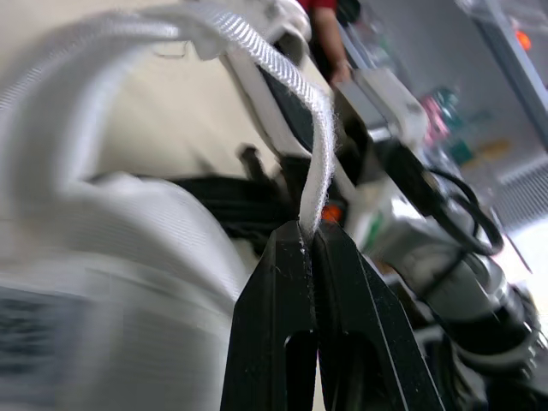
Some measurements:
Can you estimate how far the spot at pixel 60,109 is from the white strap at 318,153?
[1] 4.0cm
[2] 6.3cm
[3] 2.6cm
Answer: 2
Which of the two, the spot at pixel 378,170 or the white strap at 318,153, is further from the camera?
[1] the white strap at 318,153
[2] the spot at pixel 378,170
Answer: 2
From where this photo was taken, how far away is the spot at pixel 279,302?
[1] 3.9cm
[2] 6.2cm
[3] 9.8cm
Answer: 2
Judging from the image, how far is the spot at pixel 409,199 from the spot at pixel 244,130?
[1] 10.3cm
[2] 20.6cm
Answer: 2
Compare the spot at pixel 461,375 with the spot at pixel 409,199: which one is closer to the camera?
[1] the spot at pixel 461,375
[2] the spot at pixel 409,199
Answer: 2
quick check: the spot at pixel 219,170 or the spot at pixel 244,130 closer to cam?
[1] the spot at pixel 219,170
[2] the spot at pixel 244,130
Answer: 1
